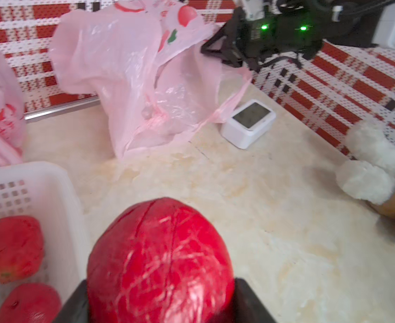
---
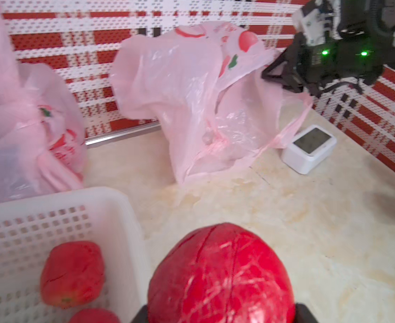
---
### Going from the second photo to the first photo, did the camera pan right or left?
Right

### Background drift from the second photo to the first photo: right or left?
Left

